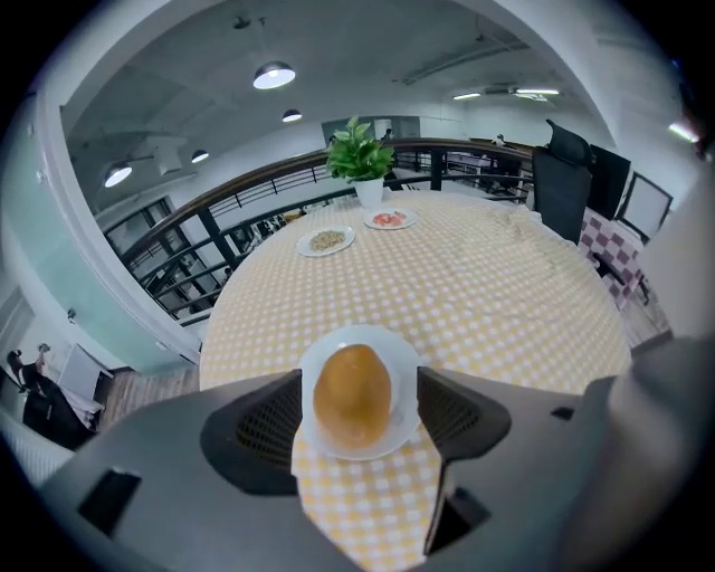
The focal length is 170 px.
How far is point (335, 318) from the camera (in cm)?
25.3
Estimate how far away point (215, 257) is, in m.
4.946
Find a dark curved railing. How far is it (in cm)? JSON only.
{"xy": [480, 170], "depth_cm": 297.9}
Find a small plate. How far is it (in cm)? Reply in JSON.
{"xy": [304, 245], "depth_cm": 42.2}
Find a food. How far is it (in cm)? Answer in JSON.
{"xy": [351, 396], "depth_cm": 12.3}
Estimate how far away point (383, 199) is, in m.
0.621
